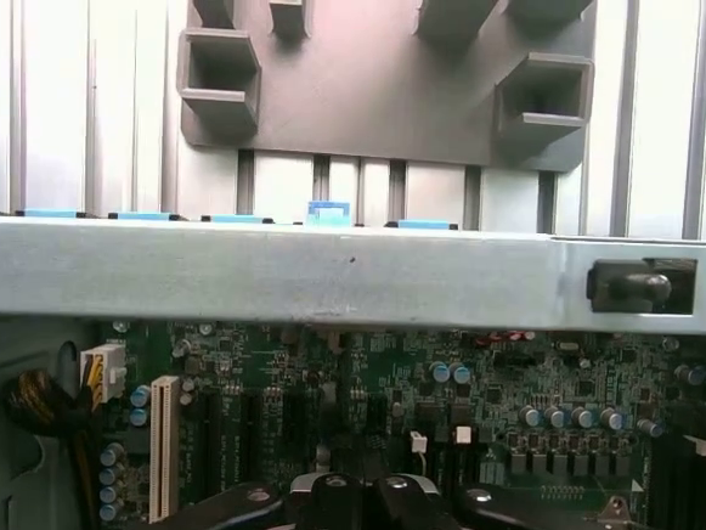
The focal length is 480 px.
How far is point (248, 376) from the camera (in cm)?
23.5
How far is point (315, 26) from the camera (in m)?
0.243
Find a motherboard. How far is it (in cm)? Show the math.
Location: (554, 416)
Endpoints: (102, 427), (665, 416)
Apparent size = sqrt((665 - 102)^2 + (427 - 416)^2) = 563 px
Actual size: about 28.0 cm
Depth = focal length * actual size / apparent size = 480 * 28.0 / 563 = 23.9 cm
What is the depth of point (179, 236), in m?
0.082
